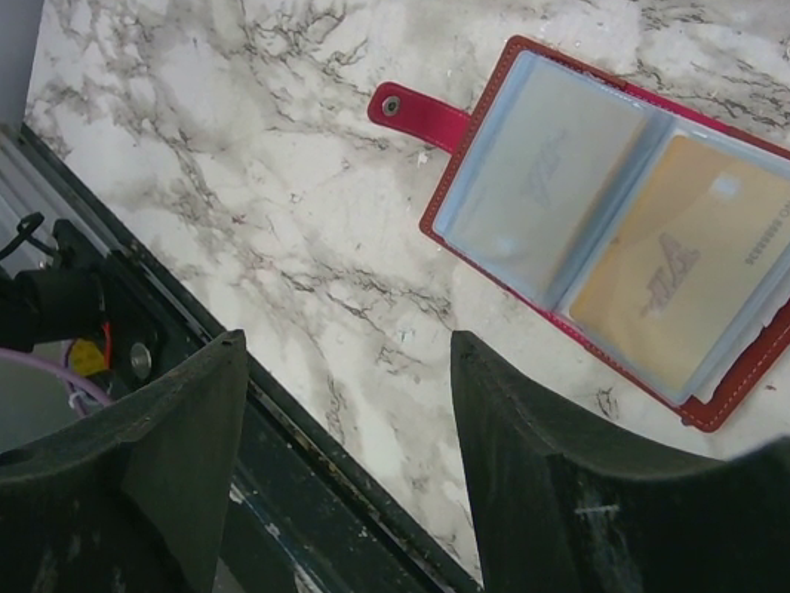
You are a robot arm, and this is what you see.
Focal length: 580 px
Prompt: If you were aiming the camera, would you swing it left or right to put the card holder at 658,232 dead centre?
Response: right

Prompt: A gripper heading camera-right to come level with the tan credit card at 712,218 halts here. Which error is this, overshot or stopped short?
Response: stopped short

